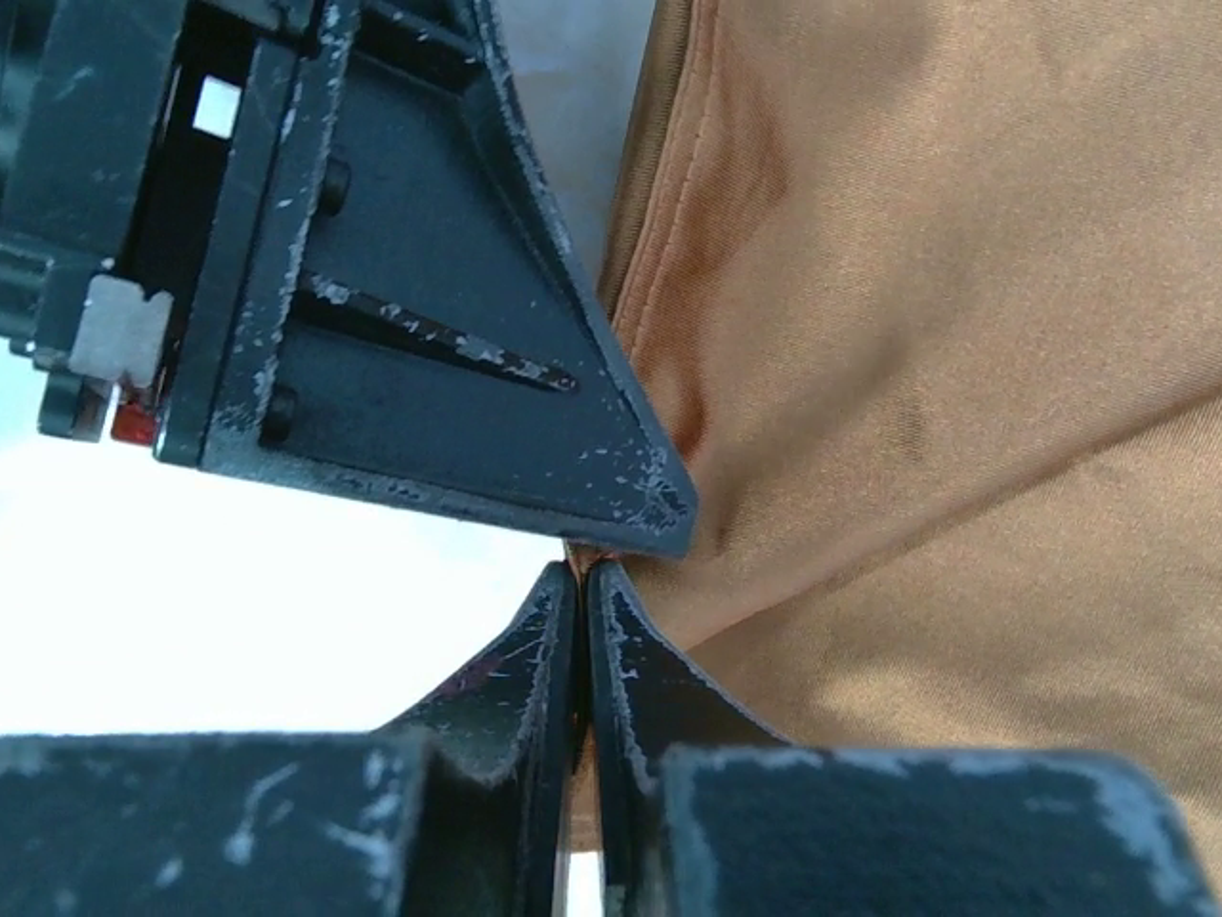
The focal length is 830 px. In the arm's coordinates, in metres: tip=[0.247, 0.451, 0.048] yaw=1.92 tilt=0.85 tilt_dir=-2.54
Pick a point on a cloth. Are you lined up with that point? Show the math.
Cloth: pixel (1009, 281)
Spot straight below the gripper: (624, 553)
Gap right in the image ≈ 0.073 m
Gap up in the image ≈ 0.053 m
Image right, in the arm's axes = (cos(yaw), sin(yaw)) = (cos(1.92), sin(1.92)) = (-0.342, 0.940)
Image up, in the arm's axes = (-sin(yaw), cos(yaw)) = (-0.940, -0.342)
Move = gap right × image right + gap up × image up = 0.073 × (-0.342, 0.940) + 0.053 × (-0.940, -0.342) = (-0.075, 0.050) m
New position = tip + move = (0.247, 0.451) + (-0.075, 0.050) = (0.172, 0.501) m
Length of the move = √((-0.075)² + 0.050²) = 0.090 m
Lined up (within 0.02 m)? 0.090 ≥ 0.02, so no
